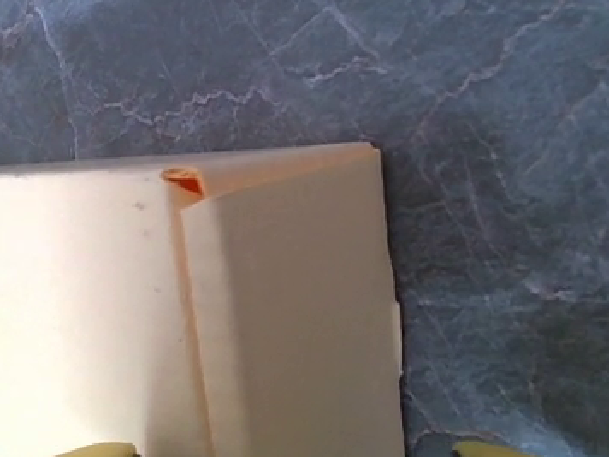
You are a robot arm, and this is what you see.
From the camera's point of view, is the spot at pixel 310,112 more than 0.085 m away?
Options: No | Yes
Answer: Yes
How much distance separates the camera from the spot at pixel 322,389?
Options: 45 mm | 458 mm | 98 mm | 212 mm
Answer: 98 mm
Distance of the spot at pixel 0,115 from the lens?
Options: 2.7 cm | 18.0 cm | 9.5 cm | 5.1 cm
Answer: 18.0 cm
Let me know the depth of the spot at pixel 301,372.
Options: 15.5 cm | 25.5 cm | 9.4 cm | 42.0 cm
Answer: 9.4 cm
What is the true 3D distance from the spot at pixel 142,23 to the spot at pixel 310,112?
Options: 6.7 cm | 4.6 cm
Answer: 4.6 cm
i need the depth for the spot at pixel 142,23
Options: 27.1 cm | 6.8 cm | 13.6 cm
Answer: 13.6 cm
